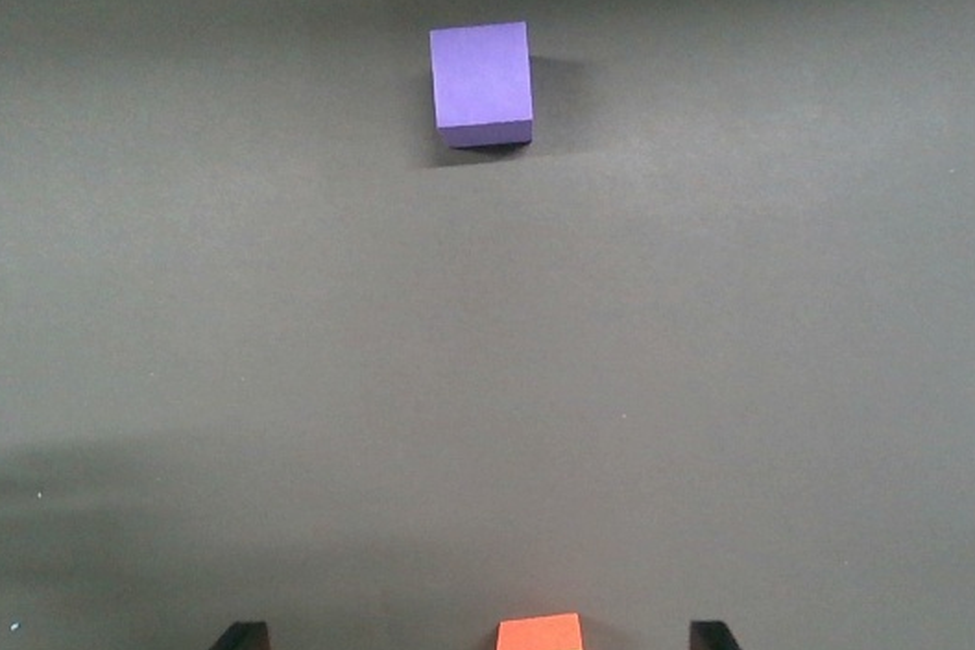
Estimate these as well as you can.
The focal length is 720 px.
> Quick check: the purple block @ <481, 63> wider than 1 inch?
Yes.
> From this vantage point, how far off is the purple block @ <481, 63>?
0.453 meters, roughly.
